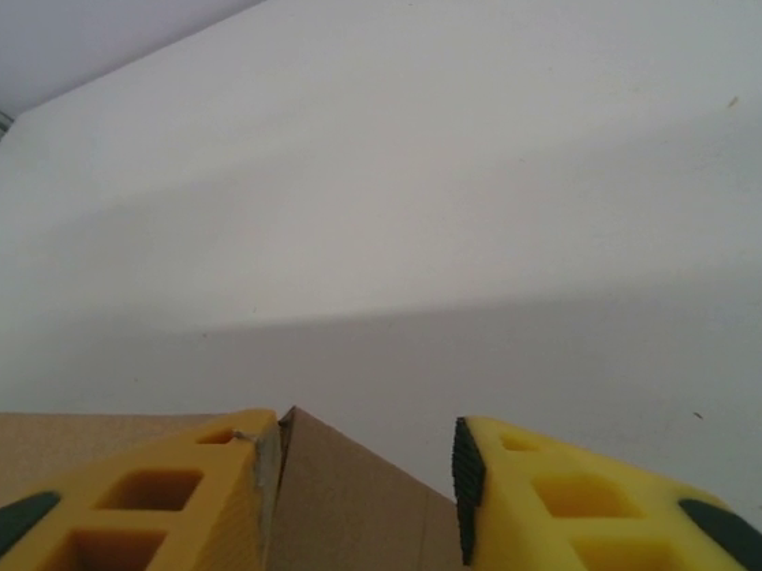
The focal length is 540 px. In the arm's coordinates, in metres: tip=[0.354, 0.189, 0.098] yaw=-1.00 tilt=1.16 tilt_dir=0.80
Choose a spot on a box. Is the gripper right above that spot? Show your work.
Box: at (351, 506)
Spot straight below the gripper: (517, 528)
Offset right in the image ≈ -0.026 m
Offset up in the image ≈ -0.001 m
Image right, in the arm's axes = (cos(yaw), sin(yaw)) = (cos(-1.00), sin(-1.00)) = (0.540, -0.841)
Image up, in the arm's axes = (-sin(yaw), cos(yaw)) = (0.841, 0.540)
Move = offset right × image right + offset up × image up = -0.026 × (0.540, -0.841) + (-0.001) × (0.841, 0.540) = (-0.015, 0.021) m
New position = tip + move = (0.354, 0.189) + (-0.015, 0.021) = (0.339, 0.210) m
Distance to move = √((-0.015)² + 0.021²) = 0.026 m
Lined up (within 0.02 m)? 0.026 ≥ 0.02, so no
